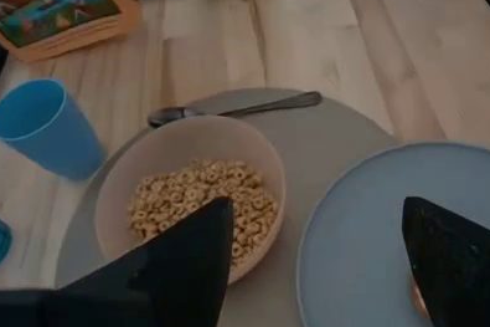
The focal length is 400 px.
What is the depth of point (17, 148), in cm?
39.0
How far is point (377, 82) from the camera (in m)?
0.498
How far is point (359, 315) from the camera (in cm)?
34.3
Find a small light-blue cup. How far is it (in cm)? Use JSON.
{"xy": [42, 142], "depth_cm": 39.1}
